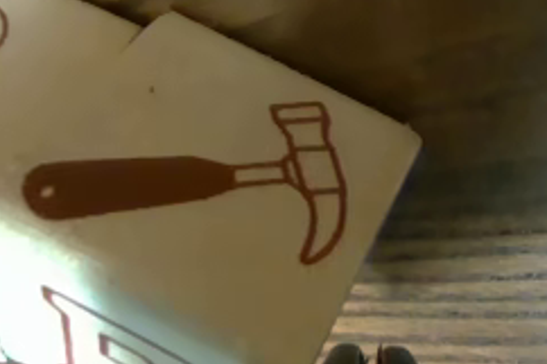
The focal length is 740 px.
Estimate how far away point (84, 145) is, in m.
0.068
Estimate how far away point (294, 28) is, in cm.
7.4
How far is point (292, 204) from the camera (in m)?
0.068
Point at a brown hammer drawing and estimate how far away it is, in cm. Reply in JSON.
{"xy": [80, 188], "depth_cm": 6.6}
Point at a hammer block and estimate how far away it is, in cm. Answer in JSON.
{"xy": [175, 224], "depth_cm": 6.5}
